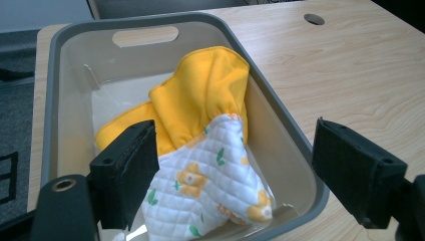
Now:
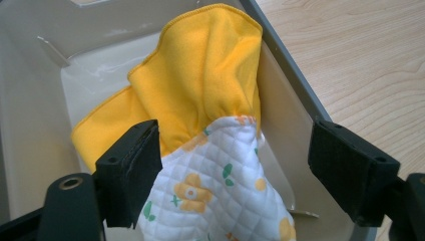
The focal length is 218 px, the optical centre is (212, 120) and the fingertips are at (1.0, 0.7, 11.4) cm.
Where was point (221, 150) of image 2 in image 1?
[216, 140]
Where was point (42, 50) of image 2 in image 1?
[84, 74]
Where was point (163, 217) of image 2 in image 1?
[165, 200]
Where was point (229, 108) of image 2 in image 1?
[223, 108]
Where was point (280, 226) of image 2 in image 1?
[258, 194]
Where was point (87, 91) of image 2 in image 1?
[110, 109]
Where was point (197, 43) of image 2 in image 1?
[204, 69]
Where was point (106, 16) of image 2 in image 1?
[137, 56]
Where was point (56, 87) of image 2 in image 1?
[88, 103]
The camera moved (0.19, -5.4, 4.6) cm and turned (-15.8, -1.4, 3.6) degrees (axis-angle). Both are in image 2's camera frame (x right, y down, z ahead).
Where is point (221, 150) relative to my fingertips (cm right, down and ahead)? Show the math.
Match in image 1: (216, 140)
Lens distortion: small
Corrected for the turn = (216, 140) rotated by (15.8, 1.4, -3.6) degrees = (221, 79)
Shift in y = 79 - 150 = -71 px
Pixels from centre = 79 - 120 = -41 px
Depth = (focal length * move down - pixels from centre * move ahead) / shift = (218 * (-5.4) - (-41) * 4.6) / (-71) = (-1177.2 - (-188.6)) / (-71) = -988.6 / (-71) = 13.9 cm
Right of the camera = (x - centre x) * depth / focal length = (221 - 212) * 13.9 / 218 = 0.6 cm
Down from the camera = (y - centre y) * depth / focal length = (150 - 120) * 13.9 / 218 = 1.9 cm
Offset = (right, down, depth) - fingertips = (0.6, 1.9, 13.9) - (1.0, 0.7, 11.4) = (-0.4, 1.2, 2.5) cm
Would the fingertips close on that exact spot? no
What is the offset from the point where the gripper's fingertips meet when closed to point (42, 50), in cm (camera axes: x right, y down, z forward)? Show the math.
Match in image 1: (84, 74)
Lens distortion: small
Corrected for the turn = (84, 74) rotated by (15.8, 1.4, -3.6) degrees = (74, 16)
Shift in y = 16 - 50 = -34 px
Pixels from centre = 16 - 120 = -104 px
Depth = (focal length * move down - pixels from centre * move ahead) / shift = (218 * (-5.4) - (-104) * 4.6) / (-34) = (-1177.2 - (-478.4)) / (-34) = -698.8 / (-34) = 20.6 cm
Right of the camera ~ -16.2 cm
Down from the camera ~ -6.7 cm
Offset = (right, down, depth) - fingertips = (-16.2, -6.7, 20.6) - (1.0, 0.7, 11.4) = (-17.2, -7.4, 9.2) cm
Would the fingertips close on that exact spot? no
